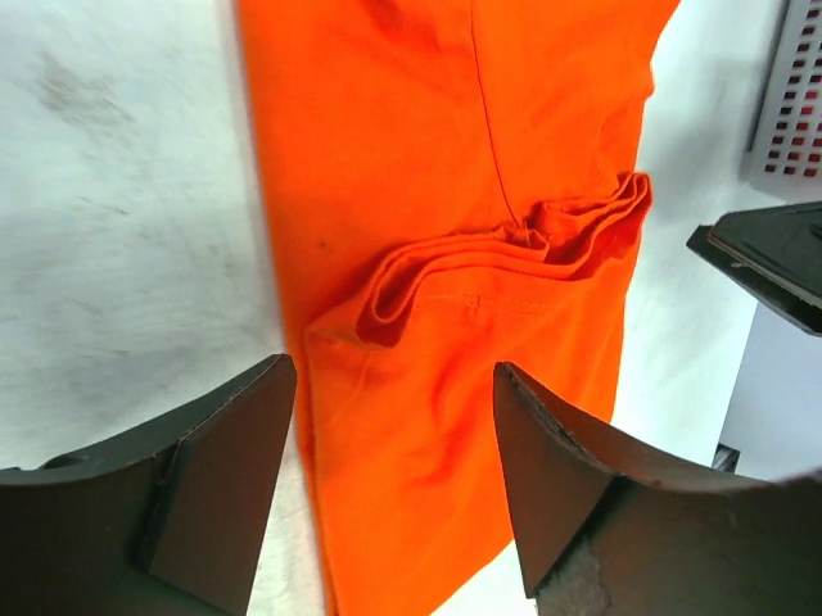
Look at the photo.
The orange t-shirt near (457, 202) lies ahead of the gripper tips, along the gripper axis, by 0.07 m.
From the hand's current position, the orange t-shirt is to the right.
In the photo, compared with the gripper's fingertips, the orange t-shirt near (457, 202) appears higher.
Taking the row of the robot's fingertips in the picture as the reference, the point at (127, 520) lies below it.
